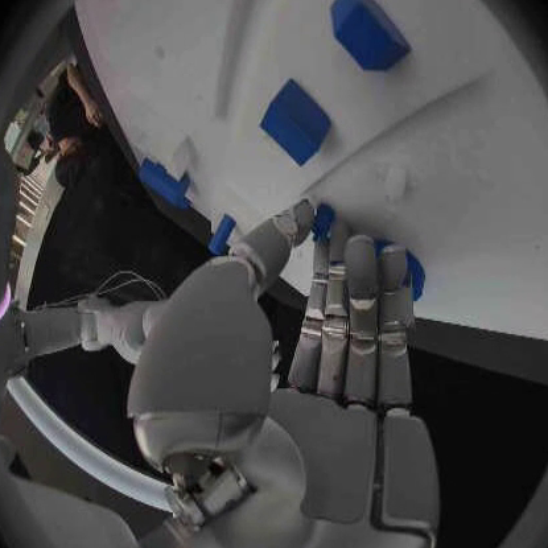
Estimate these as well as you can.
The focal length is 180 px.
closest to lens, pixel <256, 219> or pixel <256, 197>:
Pixel <256, 197>
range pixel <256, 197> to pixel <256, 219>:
3.2 centimetres
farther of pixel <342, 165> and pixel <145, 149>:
Pixel <145, 149>
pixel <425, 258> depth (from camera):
9.1 centimetres
